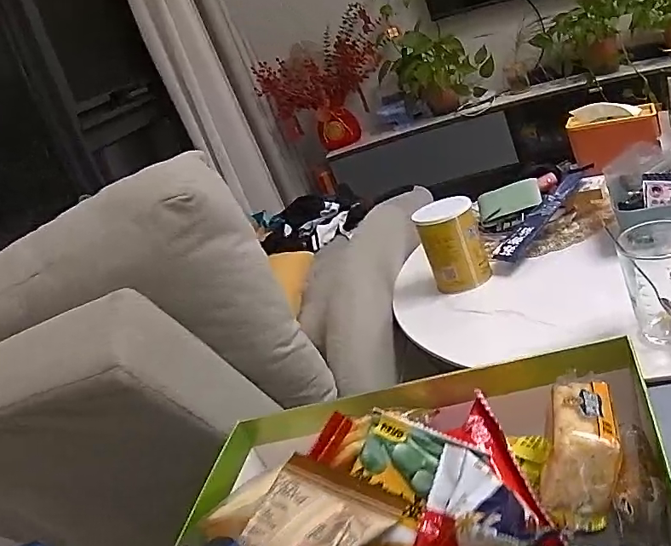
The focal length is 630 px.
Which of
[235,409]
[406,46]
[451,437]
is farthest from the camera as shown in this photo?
[406,46]

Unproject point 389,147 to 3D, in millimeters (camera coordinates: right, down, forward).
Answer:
(192, -473, 2347)

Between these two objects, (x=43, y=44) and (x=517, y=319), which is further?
(x=43, y=44)

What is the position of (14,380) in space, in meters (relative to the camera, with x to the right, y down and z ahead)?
(-0.276, 0.078, 0.487)

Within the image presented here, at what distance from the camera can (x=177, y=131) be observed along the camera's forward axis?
233.7cm

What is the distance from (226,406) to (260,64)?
2.151 m

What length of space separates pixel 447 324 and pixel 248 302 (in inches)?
12.57

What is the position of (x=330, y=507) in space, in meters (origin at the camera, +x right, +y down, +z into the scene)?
(-0.004, 0.113, 0.292)

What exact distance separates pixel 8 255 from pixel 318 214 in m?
1.111

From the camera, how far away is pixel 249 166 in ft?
7.791

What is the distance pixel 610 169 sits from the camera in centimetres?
85.3

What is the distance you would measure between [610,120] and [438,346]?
594 mm

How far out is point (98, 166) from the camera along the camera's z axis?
1.953 metres

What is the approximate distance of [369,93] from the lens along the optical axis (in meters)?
2.394

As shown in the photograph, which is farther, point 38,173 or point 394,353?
point 38,173

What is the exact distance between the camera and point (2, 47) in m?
1.666

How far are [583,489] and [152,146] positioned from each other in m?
2.256

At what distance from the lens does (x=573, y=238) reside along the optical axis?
0.896 metres

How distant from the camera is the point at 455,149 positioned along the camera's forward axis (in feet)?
7.484

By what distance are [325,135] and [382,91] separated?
0.912ft

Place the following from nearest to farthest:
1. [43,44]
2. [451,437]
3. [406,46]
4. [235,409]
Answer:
[451,437]
[235,409]
[43,44]
[406,46]

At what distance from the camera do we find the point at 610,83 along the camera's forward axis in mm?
2032

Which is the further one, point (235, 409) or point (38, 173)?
point (38, 173)
